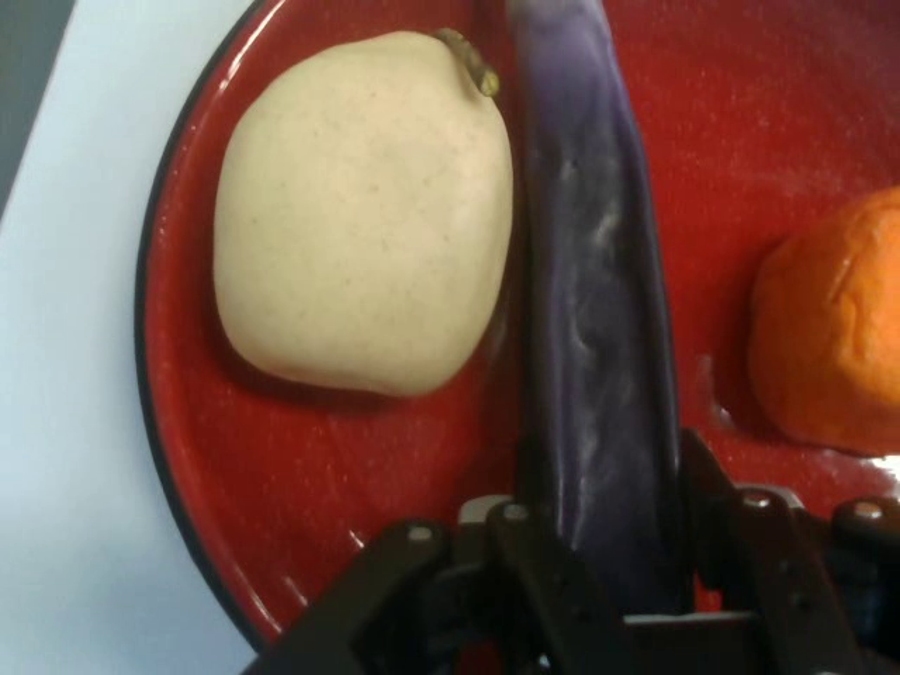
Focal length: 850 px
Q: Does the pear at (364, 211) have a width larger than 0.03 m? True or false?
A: True.
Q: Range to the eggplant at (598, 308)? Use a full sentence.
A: The eggplant at (598, 308) sits 0.173 m from the camera.
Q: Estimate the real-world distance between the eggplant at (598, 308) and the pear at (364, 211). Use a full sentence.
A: Measured point to point, the eggplant at (598, 308) and the pear at (364, 211) are 0.051 m apart.
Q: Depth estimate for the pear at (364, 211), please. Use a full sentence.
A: In this image, the depth of the pear at (364, 211) is roughly 0.173 m.
